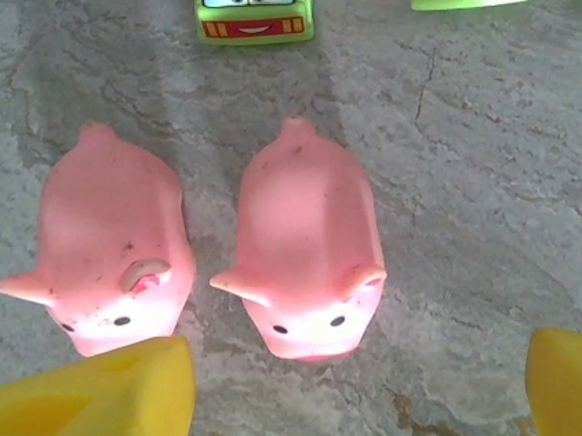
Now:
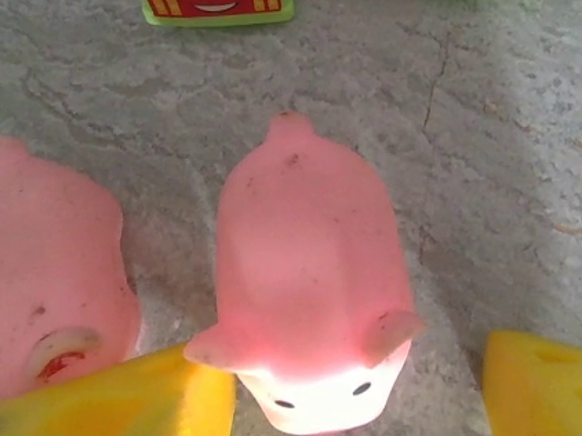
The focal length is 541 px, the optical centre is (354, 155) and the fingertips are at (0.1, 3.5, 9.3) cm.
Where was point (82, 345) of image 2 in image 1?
[159, 270]
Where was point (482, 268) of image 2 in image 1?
[461, 228]
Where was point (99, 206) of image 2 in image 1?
[167, 178]
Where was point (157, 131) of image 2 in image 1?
[207, 126]
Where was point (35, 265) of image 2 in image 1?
[125, 214]
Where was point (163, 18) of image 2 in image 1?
[213, 39]
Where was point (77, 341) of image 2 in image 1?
[156, 267]
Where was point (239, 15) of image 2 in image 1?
[271, 36]
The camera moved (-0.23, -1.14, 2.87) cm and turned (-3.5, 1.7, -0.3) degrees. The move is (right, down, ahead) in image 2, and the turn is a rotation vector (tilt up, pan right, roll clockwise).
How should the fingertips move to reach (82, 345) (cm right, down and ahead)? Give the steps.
Match in image 1: (159, 270)
Lens distortion: small
Without the rotation = (159, 270) rotated by (3.5, -1.7, 0.3) degrees = (142, 236)
Disparity in y = 236 - 345 = -109 px
Pixels from centre = 236 - 155 = 81 px
Depth = (focal length · move down - pixels from centre · move ahead) / disparity = (541 · (-1.14) - 81 · 2.87) / (-109) = (-616.74 - 232.47) / (-109) = -849.21 / (-109) = 7.8 cm
Right of the camera = (x - centre x) · depth / focal length = (82 - 354) · 7.8 / 541 = -3.9 cm
Down from the camera = (y - centre y) · depth / focal length = (345 - 155) · 7.8 / 541 = 2.7 cm
Offset = (right, down, depth) - fingertips = (-3.9, 2.7, 7.8) - (0.1, 3.5, 9.3) = (-4.0, -0.8, -1.5) cm
Between the fingers? maybe
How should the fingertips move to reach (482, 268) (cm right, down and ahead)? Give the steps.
Match in image 1: (461, 228)
Lens distortion: small
Without the rotation = (461, 228) rotated by (3.5, -1.7, 0.3) degrees = (443, 195)
Disparity in y = 195 - 268 = -73 px
Pixels from centre = 195 - 155 = 40 px
Depth = (focal length · move down - pixels from centre · move ahead) / disparity = (541 · (-1.14) - 40 · 2.87) / (-73) = (-616.74 - 114.8) / (-73) = -731.54 / (-73) = 10.0 cm
Right of the camera = (x - centre x) · depth / focal length = (482 - 354) · 10.0 / 541 = 2.4 cm
Down from the camera = (y - centre y) · depth / focal length = (268 - 155) · 10.0 / 541 = 2.1 cm
Offset = (right, down, depth) - fingertips = (2.4, 2.1, 10.0) - (0.1, 3.5, 9.3) = (2.3, -1.4, 0.7) cm
Between the fingers? maybe
